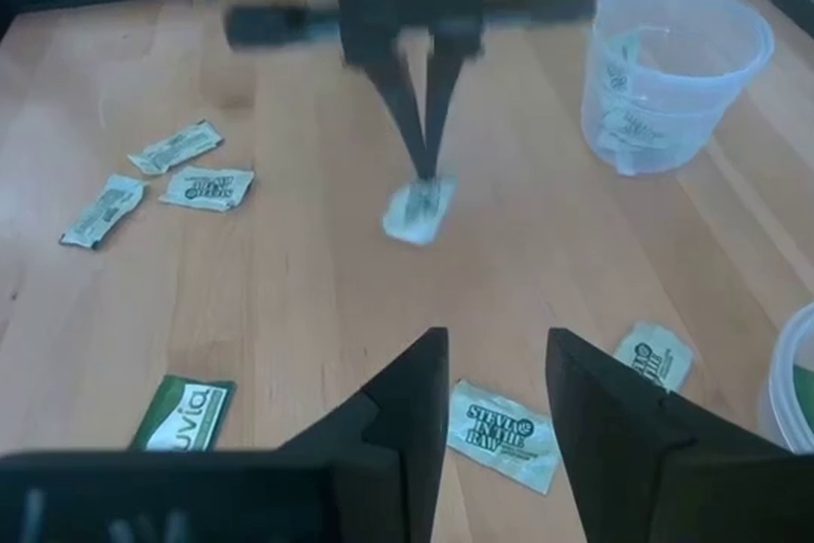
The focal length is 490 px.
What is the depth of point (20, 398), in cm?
25.6
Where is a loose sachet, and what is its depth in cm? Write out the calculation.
Position in the image: (501, 432)
Edges: (487, 466), (516, 403)
Span in the image = √((516 - 487)² + (466 - 403)²) = 69 px
Actual span ≈ 3.3 cm
Distance = focal length × actual span / span in the image = 490 × 3.3 / 69 = 23.4 cm
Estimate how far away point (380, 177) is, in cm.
34.0
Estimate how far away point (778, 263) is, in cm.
29.0
